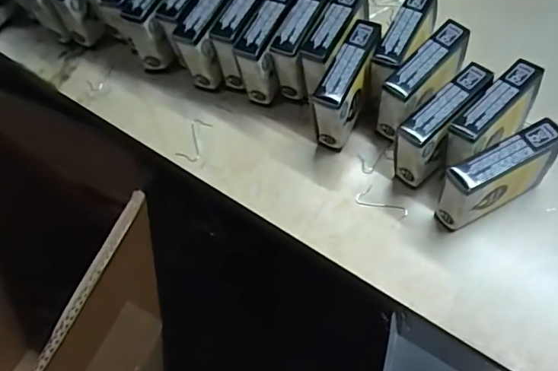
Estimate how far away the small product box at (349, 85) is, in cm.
34.6
